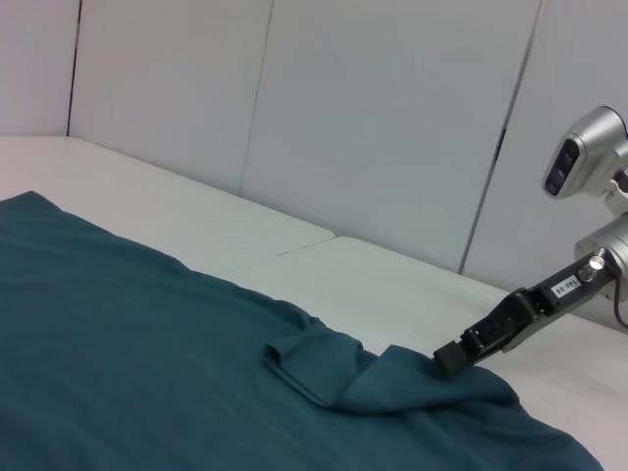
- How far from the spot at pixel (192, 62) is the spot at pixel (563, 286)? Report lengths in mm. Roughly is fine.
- 728 mm
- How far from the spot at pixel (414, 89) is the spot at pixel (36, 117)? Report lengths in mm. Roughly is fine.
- 668 mm
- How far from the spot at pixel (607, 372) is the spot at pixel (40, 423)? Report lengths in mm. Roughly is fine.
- 527 mm
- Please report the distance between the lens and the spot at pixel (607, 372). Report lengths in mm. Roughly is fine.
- The camera is 609 mm from the spot at pixel (607, 372).
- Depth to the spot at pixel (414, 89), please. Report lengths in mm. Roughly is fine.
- That's 838 mm.
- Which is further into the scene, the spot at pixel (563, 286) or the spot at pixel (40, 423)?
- The spot at pixel (563, 286), it's more distant.
